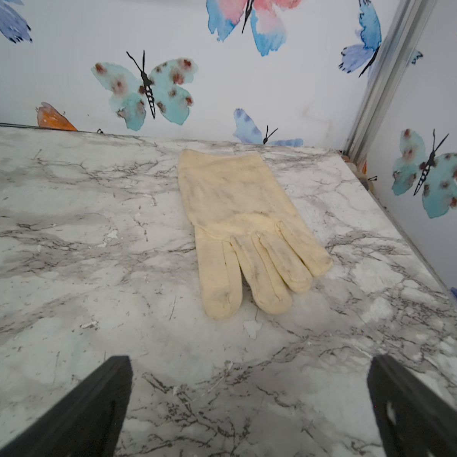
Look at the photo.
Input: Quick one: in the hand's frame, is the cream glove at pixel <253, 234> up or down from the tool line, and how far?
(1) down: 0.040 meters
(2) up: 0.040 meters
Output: 1
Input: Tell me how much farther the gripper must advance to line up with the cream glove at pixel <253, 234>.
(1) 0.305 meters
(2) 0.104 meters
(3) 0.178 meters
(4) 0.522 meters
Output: 3
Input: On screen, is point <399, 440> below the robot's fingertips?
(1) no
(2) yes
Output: 2
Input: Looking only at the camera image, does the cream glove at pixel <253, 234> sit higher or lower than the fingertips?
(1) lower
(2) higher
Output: 2
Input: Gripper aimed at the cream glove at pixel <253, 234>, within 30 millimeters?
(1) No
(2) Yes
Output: 1
